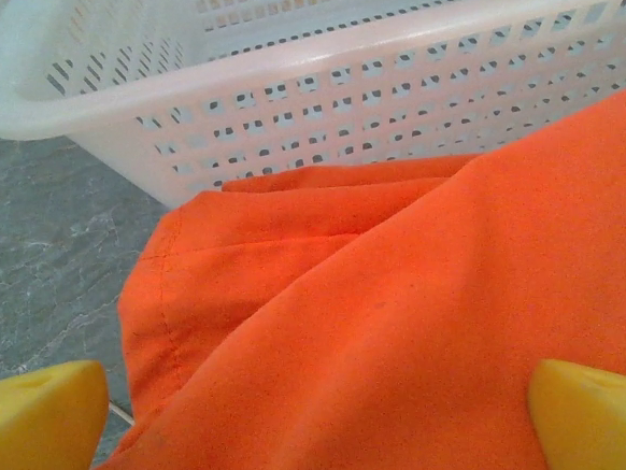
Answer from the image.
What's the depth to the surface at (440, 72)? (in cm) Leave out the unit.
13.6
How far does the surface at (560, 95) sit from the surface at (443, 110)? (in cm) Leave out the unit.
5.2
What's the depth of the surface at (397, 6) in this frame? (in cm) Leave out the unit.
32.6
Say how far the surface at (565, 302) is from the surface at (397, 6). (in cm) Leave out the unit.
29.6
